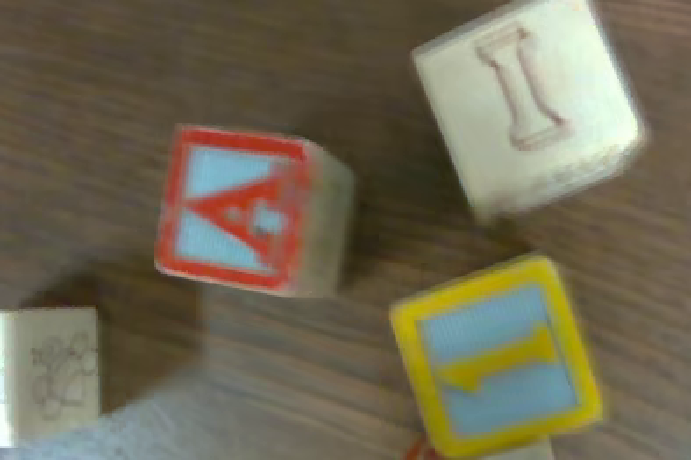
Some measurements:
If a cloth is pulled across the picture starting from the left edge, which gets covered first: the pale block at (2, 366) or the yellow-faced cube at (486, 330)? the pale block
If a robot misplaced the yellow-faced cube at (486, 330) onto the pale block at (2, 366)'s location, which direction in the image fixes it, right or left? right
